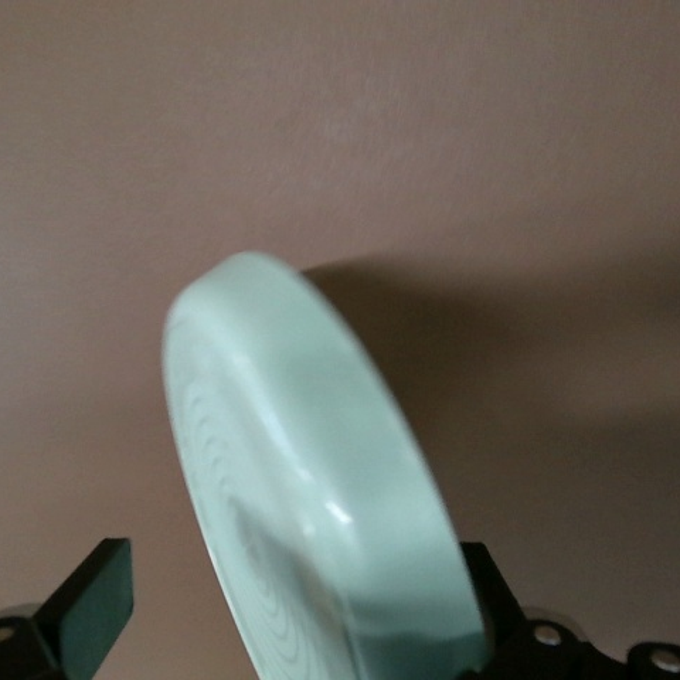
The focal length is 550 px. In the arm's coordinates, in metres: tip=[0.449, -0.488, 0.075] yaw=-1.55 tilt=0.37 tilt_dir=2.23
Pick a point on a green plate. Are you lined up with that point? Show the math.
Green plate: pixel (296, 424)
Going straight down, the gripper lands at: (295, 553)
Offset right in the picture ≈ 0.016 m
Offset up in the picture ≈ 0.061 m
Picture right, in the arm's axes = (cos(yaw), sin(yaw)) = (cos(-1.55), sin(-1.55)) = (0.021, -1.000)
Picture up, in the arm's axes = (-sin(yaw), cos(yaw)) = (1.000, 0.021)
Move = offset right × picture right + offset up × picture up = 0.016 × (0.021, -1.000) + 0.061 × (1.000, 0.021) = (0.061, -0.015) m
Goal = tip + move = (0.449, -0.488) + (0.061, -0.015) = (0.510, -0.503) m
Distance to move = √(0.061² + (-0.015)²) = 0.063 m
Lined up (within 0.02 m)? 0.063 ≥ 0.02, so no
